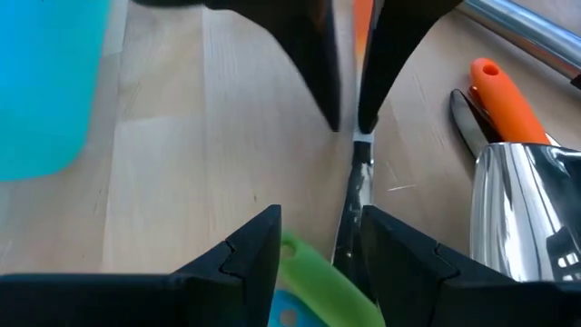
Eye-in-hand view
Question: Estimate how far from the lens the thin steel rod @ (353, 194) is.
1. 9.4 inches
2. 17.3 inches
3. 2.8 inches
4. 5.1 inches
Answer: 4

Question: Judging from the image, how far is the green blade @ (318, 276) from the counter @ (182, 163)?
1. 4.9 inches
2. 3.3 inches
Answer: 2

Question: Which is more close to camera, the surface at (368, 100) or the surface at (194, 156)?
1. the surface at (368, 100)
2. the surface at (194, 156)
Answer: 1

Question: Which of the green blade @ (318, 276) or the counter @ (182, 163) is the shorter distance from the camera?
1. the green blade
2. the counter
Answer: 1

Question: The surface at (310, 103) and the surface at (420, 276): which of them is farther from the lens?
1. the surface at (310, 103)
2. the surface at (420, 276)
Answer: 1

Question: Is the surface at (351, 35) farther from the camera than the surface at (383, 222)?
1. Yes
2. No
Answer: 1

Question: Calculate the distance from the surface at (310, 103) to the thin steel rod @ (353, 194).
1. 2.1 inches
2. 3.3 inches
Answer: 1

